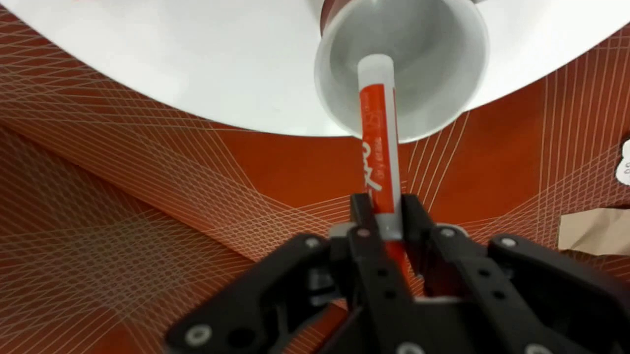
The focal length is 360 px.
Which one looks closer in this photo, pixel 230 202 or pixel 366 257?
pixel 366 257

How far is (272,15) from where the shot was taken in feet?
0.881

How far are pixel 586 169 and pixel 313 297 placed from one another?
0.769m

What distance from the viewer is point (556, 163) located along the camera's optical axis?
68.6cm

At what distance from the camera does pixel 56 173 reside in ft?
2.206

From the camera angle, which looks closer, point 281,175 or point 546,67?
point 546,67

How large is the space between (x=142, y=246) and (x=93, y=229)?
0.093 metres

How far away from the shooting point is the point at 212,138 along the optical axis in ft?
2.177

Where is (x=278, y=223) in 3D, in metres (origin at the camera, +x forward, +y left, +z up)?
(0.811, 0.089, -0.102)

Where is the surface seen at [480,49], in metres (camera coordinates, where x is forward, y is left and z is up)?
(0.195, -0.088, 0.070)

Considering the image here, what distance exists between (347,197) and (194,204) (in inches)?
12.86

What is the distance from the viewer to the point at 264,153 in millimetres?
687

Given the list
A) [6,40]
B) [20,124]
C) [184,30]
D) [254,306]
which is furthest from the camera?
[20,124]

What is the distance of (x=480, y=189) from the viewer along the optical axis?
2.444 feet

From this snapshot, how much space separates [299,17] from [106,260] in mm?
606

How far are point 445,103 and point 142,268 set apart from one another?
0.668 m

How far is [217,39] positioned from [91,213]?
56.0cm

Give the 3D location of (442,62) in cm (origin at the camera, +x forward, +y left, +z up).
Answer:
(23.1, -8.0, 7.4)

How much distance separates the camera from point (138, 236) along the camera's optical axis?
72.0 cm

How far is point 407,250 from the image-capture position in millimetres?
154

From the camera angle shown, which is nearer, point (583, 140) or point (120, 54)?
point (120, 54)

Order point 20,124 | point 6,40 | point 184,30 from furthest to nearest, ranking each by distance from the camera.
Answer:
point 20,124 → point 6,40 → point 184,30

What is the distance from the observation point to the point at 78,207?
0.671m
